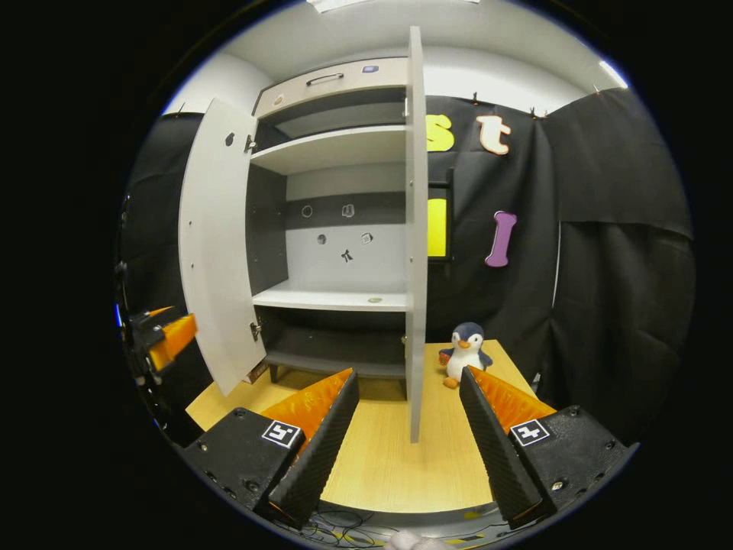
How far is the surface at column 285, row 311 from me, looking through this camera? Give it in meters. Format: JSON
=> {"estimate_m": 0.793}
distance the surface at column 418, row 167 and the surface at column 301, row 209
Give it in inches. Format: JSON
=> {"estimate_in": 22.2}
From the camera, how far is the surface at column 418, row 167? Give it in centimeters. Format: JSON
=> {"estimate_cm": 24.1}
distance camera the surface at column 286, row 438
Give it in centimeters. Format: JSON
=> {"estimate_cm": 6.1}
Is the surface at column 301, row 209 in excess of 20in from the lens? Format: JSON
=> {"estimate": true}
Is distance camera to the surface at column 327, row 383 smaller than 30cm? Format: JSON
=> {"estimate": true}
